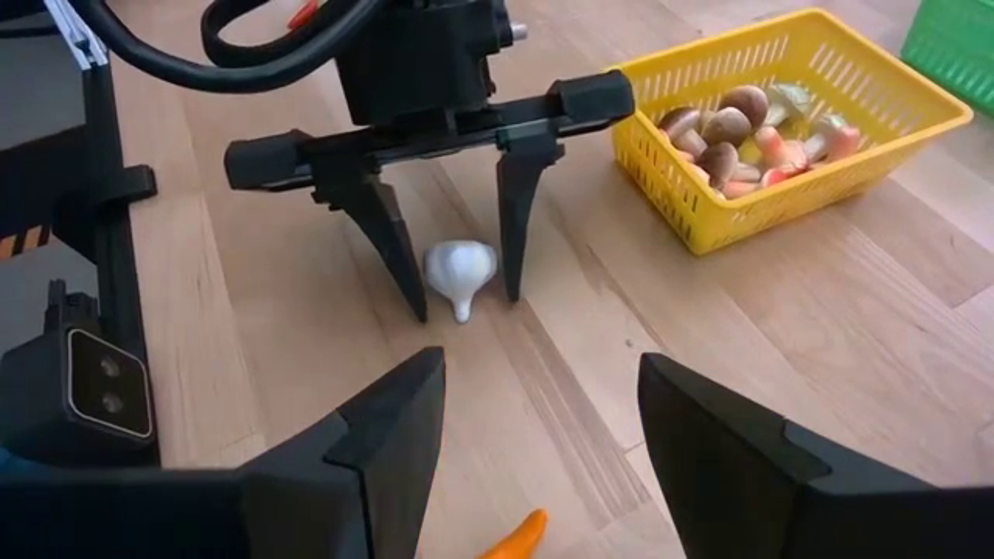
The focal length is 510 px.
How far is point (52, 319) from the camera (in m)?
0.219
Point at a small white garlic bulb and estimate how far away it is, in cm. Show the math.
Location: (460, 272)
Endpoints: (424, 255), (480, 287)
Span in the image = sqrt((480 - 424)^2 + (287 - 255)^2) = 64 px
Real span: about 3.2 cm
Depth = focal length * real span / span in the image = 510 * 3.2 / 64 = 25.5 cm
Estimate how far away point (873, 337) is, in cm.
24.5
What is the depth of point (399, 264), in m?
0.239
